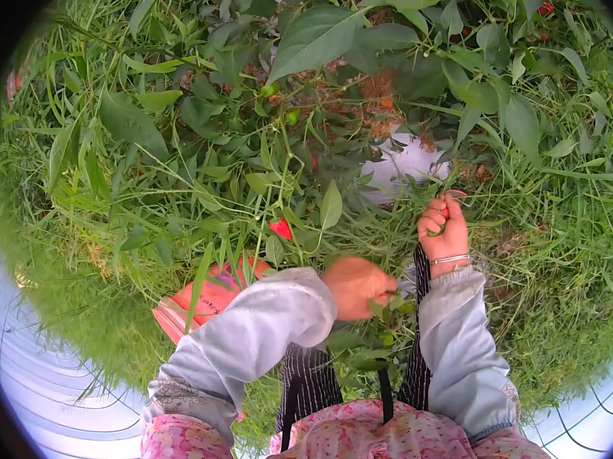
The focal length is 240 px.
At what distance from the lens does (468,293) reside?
24.2 centimetres

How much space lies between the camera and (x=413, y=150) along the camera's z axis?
47.8 centimetres

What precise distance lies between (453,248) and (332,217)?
7.27 inches

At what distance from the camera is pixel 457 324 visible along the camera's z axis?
0.791ft

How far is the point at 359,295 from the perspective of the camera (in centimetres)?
25.3

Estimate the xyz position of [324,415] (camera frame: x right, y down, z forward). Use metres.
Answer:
(0.027, 0.380, 0.366)

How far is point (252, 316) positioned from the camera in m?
0.23

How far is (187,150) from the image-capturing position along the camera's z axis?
0.28 meters

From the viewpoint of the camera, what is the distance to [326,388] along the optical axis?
425 mm

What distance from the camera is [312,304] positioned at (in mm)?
244

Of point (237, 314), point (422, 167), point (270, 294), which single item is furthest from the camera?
point (422, 167)

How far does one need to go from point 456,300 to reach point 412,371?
0.738 ft

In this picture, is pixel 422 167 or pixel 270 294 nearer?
pixel 270 294

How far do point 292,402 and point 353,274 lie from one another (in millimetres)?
353

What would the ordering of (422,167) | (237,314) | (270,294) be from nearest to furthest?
(237,314), (270,294), (422,167)

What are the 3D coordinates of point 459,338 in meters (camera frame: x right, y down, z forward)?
(0.193, 0.142, 0.230)

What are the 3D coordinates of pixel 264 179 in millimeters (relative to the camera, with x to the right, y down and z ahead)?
(-50, -59, 271)

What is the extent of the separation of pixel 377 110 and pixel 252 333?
48.3cm

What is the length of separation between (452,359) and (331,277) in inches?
7.89

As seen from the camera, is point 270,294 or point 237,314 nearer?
point 237,314

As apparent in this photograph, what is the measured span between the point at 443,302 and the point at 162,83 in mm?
535

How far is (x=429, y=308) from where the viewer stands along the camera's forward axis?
276 mm
